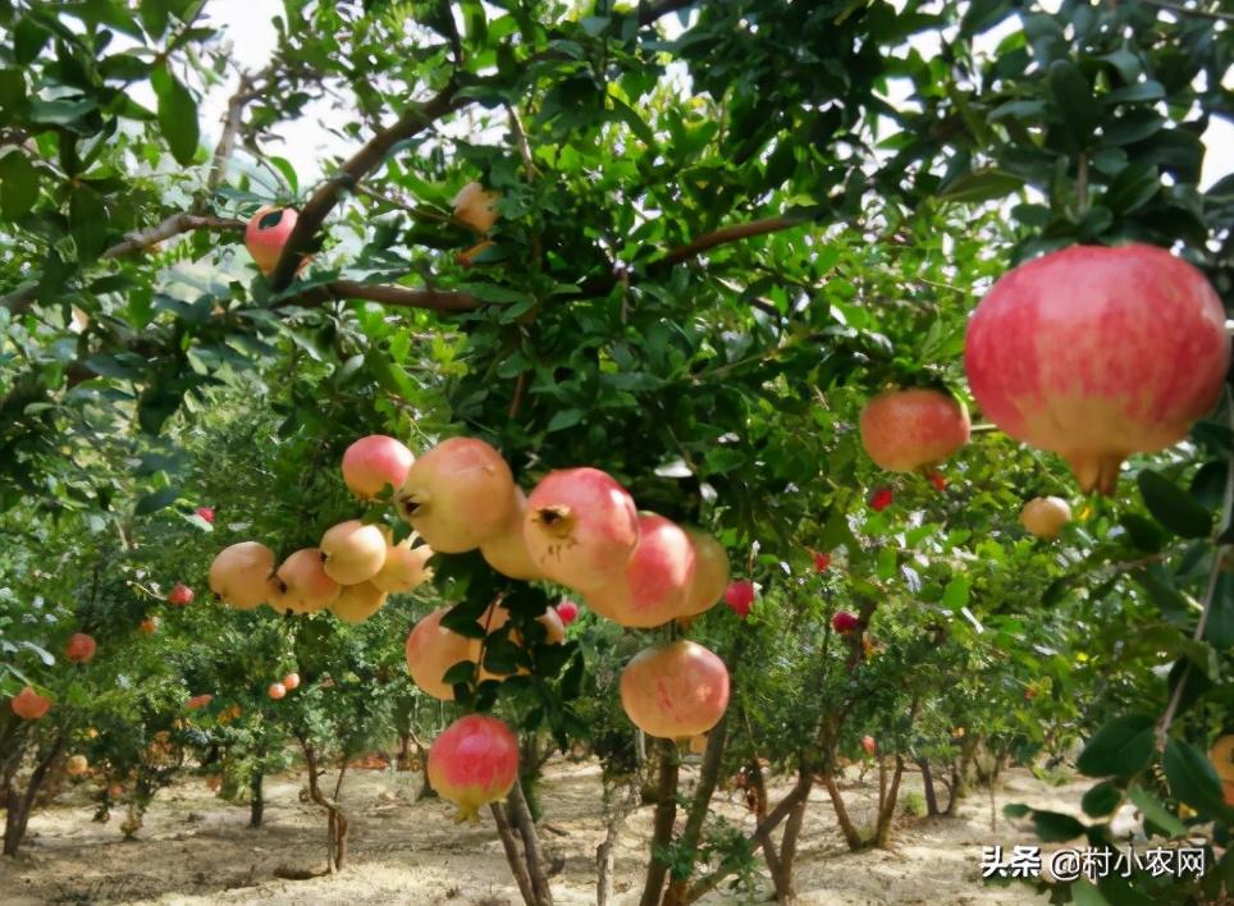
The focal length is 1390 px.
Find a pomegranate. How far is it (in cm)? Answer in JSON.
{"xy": [581, 529], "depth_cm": 86.7}
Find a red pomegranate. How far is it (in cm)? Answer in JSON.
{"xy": [675, 690], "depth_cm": 111.2}
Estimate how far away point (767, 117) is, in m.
1.13
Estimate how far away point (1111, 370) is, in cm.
68.9
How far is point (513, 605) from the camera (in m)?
1.04
